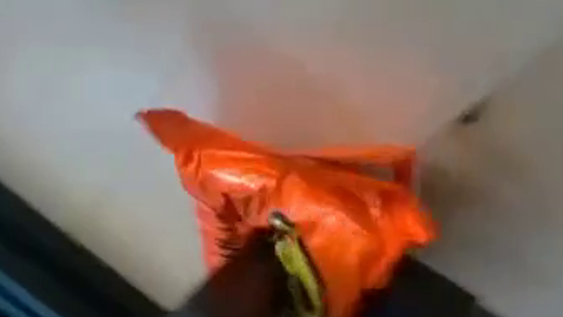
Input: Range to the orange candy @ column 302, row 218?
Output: 8.1 centimeters
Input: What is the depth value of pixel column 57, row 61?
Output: 11.6 centimeters
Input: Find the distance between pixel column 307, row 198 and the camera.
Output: 8.1 centimeters
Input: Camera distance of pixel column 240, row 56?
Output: 9.9 centimeters
